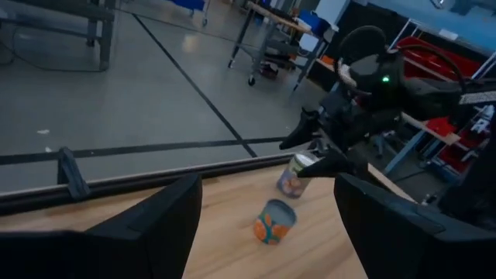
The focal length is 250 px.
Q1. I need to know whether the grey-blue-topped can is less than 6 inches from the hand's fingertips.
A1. Nope

